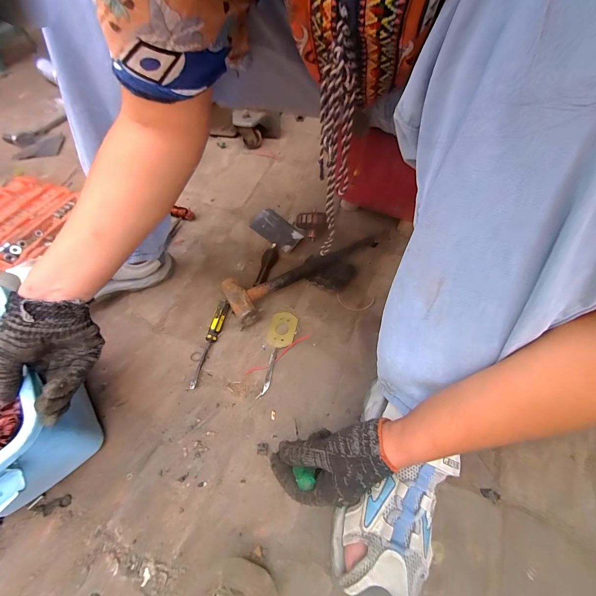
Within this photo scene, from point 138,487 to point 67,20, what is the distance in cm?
53.7

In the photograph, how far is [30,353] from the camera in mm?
305

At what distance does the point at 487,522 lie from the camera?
1.211 ft

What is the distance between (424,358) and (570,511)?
1.071 feet

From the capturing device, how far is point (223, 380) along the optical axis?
49.4cm

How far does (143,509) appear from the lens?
398 millimetres

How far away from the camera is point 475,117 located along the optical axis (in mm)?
145

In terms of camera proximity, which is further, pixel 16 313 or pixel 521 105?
pixel 16 313

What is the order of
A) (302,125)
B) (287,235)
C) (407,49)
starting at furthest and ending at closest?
(302,125) > (287,235) > (407,49)

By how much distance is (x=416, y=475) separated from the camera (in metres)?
0.31

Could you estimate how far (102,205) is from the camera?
292 millimetres

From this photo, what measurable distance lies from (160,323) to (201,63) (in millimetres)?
433

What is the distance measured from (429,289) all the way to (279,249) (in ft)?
1.49

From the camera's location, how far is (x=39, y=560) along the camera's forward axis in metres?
0.37

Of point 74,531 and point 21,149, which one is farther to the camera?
point 21,149

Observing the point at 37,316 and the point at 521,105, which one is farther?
the point at 37,316

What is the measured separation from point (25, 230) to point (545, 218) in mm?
904

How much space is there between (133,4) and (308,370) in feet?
1.50

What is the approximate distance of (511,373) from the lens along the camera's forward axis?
225 mm

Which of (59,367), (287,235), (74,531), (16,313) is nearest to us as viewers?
(16,313)

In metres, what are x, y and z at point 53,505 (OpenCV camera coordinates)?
(-0.338, 0.287, 0.402)

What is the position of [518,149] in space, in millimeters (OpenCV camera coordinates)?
(109, -73, 143)

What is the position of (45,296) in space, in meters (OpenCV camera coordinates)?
(-0.259, -0.002, 0.297)
